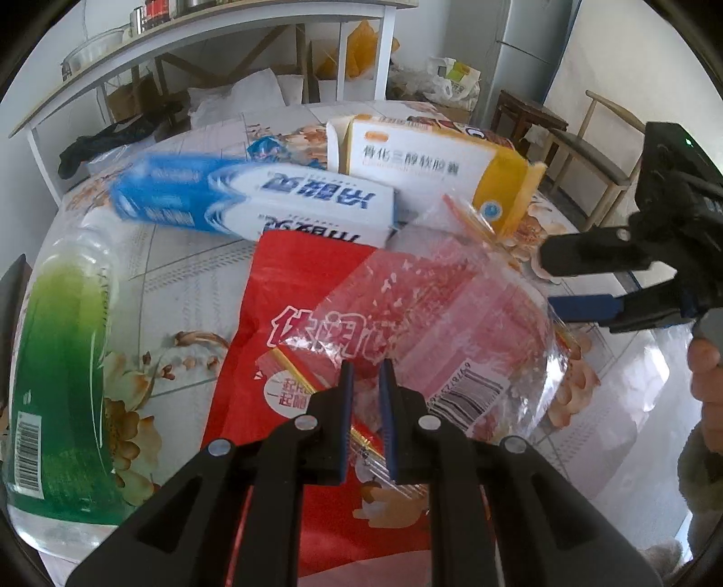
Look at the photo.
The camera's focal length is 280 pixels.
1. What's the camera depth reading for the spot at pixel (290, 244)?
Around 14.6 cm.
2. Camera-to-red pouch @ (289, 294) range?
Around 14.1 cm.
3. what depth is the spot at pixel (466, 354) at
Around 12.8 cm.
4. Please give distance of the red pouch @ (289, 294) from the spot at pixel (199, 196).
Around 8.7 cm.
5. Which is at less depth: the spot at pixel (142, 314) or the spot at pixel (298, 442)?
The spot at pixel (298, 442).
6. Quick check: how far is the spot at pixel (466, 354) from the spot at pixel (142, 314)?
Around 19.3 cm.
